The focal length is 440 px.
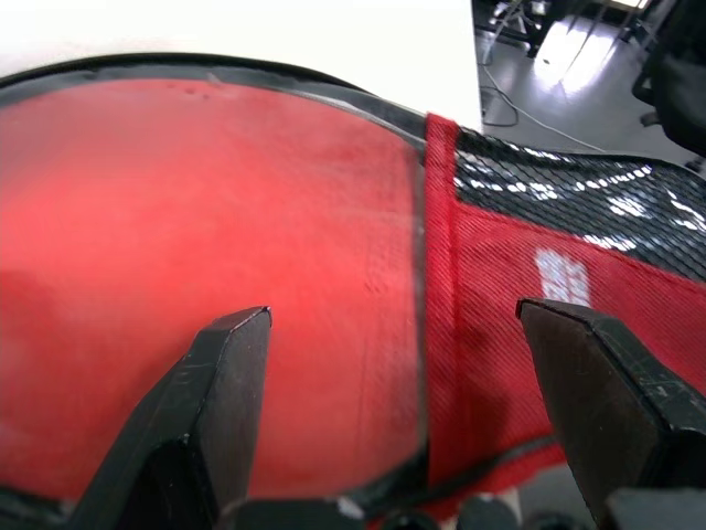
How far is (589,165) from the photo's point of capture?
0.16m

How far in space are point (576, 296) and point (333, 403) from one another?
76 millimetres

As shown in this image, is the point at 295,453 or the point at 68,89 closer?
the point at 295,453

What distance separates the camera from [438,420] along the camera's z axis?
10.7 cm

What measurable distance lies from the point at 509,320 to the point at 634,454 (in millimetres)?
57

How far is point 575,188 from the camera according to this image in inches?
6.01

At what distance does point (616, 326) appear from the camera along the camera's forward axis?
0.259ft

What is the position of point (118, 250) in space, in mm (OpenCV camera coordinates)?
(-70, -6, 127)

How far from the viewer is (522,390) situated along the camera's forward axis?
110mm

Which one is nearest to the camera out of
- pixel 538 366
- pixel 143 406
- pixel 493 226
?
pixel 143 406

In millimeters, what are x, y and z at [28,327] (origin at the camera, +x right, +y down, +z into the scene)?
(-84, 15, 110)

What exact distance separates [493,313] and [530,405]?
0.03 metres

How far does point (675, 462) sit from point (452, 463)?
5.1cm

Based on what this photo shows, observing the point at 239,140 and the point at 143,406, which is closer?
the point at 143,406

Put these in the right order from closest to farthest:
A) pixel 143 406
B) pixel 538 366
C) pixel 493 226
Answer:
pixel 143 406 < pixel 538 366 < pixel 493 226

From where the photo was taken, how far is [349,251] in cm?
13.6

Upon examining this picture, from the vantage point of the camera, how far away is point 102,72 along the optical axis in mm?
169

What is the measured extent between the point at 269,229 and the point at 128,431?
0.09 m

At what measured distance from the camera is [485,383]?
0.11m

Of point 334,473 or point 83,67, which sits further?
point 83,67

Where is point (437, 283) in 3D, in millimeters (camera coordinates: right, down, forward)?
(24, 4, 127)

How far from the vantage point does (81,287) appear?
0.387 ft

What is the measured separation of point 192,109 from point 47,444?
12.4 centimetres
